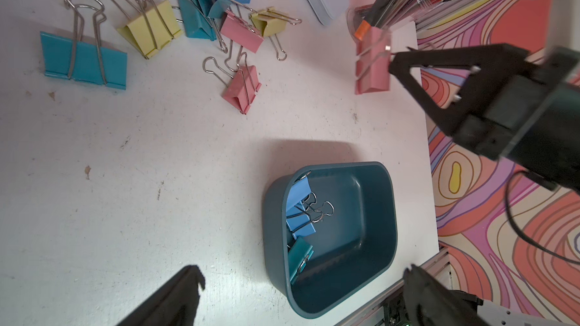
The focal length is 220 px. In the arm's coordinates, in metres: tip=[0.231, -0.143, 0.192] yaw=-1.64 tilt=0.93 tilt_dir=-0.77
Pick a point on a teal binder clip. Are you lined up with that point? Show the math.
Teal binder clip: pixel (83, 62)
Spot straight below the gripper: (188, 232)
Offset right in the picture ≈ -0.098 m
Offset up in the picture ≈ 0.138 m
Picture right, in the arm's axes = (cos(yaw), sin(yaw)) = (cos(-1.64), sin(-1.64)) = (-0.069, -0.998)
Picture up, in the arm's axes = (-sin(yaw), cos(yaw)) = (0.998, -0.069)
Move = offset right × picture right + offset up × picture up = -0.098 × (-0.069, -0.998) + 0.138 × (0.998, -0.069) = (0.144, 0.088) m
New position = tip + move = (0.231, -0.143) + (0.144, 0.088) = (0.375, -0.055) m
Distance to move = √(0.144² + 0.088²) = 0.169 m
Lined up (within 0.02 m)? 0.169 ≥ 0.02, so no
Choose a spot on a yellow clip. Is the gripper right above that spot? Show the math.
Yellow clip: pixel (135, 32)
Spot straight below the gripper: (188, 232)
Offset right in the picture ≈ -0.067 m
Offset up in the picture ≈ 0.177 m
Picture right, in the arm's axes = (cos(yaw), sin(yaw)) = (cos(-1.64), sin(-1.64)) = (-0.069, -0.998)
Picture up, in the arm's axes = (-sin(yaw), cos(yaw)) = (0.998, -0.069)
Move = offset right × picture right + offset up × picture up = -0.067 × (-0.069, -0.998) + 0.177 × (0.998, -0.069) = (0.181, 0.055) m
New position = tip + move = (0.231, -0.143) + (0.181, 0.055) = (0.412, -0.088) m
Distance to move = √(0.181² + 0.055²) = 0.189 m
Lined up (within 0.02 m)? 0.189 ≥ 0.02, so no
